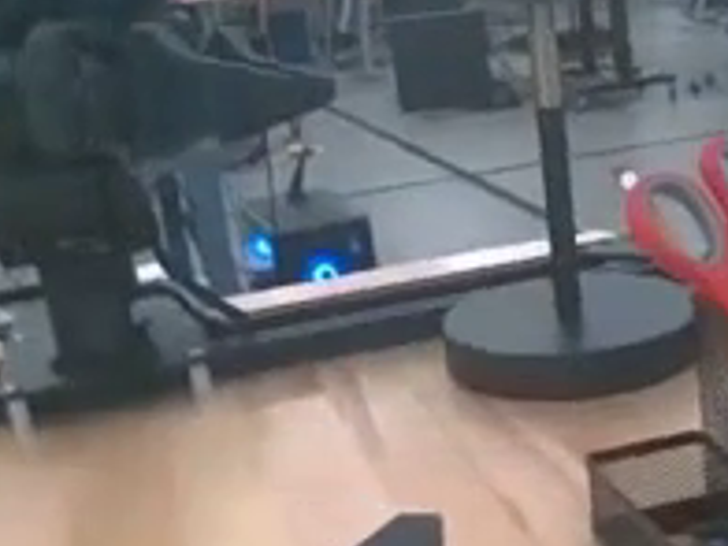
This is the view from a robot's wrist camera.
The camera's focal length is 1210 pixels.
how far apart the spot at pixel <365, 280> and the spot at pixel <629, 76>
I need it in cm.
376.2 cm
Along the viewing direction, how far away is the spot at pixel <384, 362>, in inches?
29.1 in
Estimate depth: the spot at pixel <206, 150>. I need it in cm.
60.9 cm
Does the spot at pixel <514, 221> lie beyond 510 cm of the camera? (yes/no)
no
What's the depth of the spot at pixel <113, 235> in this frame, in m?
0.712 m
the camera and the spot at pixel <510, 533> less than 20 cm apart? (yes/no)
no
